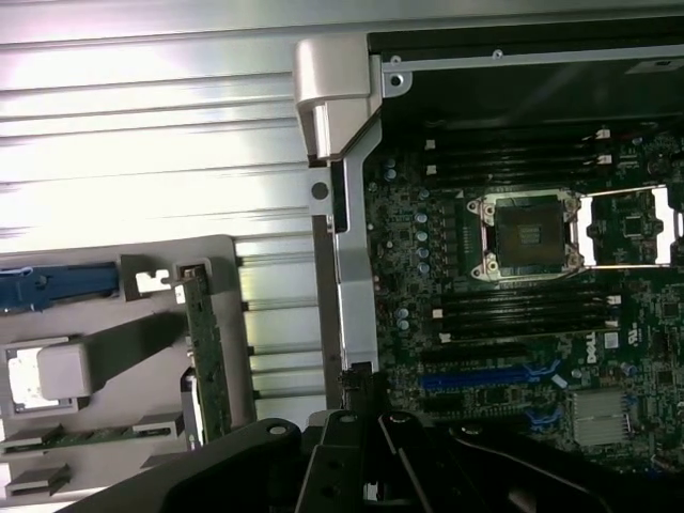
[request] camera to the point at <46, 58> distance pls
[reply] Roughly 36.3 centimeters.
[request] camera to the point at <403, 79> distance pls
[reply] Roughly 20.4 centimeters.
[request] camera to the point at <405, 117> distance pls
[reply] Roughly 30.8 centimeters.
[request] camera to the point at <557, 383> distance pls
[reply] Roughly 35.7 centimeters.
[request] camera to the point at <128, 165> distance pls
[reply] Roughly 36.6 centimeters.
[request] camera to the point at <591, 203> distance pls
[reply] Roughly 34.2 centimeters.
